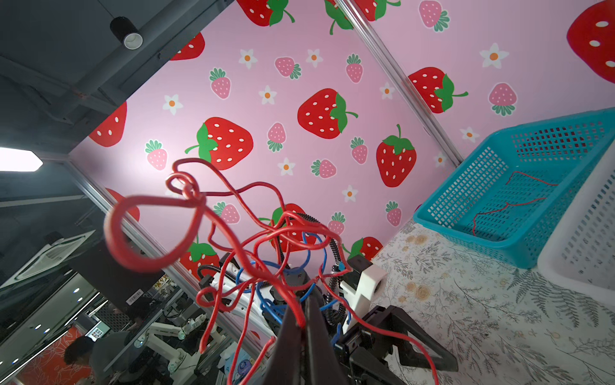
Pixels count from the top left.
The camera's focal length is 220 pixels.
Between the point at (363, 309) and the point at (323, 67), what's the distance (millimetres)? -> 751 mm
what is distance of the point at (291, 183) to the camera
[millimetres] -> 785 mm
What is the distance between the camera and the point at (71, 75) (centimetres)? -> 204.5 cm
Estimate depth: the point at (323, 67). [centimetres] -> 78.4 cm
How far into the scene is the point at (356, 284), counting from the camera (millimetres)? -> 268 mm
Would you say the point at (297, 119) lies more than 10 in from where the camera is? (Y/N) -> Y
